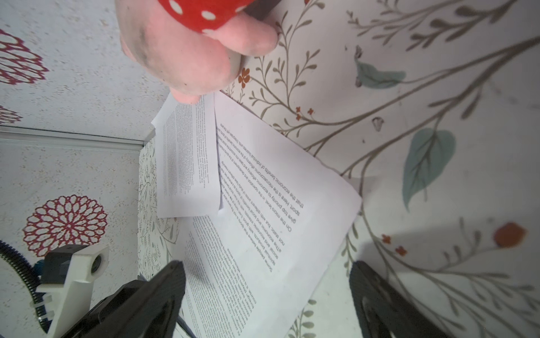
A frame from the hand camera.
Order the point at (329,249) and the point at (403,194) by distance to the camera: which is closest? Reply in plain English.
Of the point at (329,249) and the point at (403,194), the camera is closer to the point at (403,194).
The point at (481,84) and the point at (357,326): which of them is farther from the lens? Reply in plain English.
Of the point at (481,84) and the point at (357,326), the more distant from the viewpoint is the point at (357,326).
Need depth of the point at (322,23) from the camera. Reply in plain English.
The point at (322,23) has a depth from the camera of 4.6 inches.
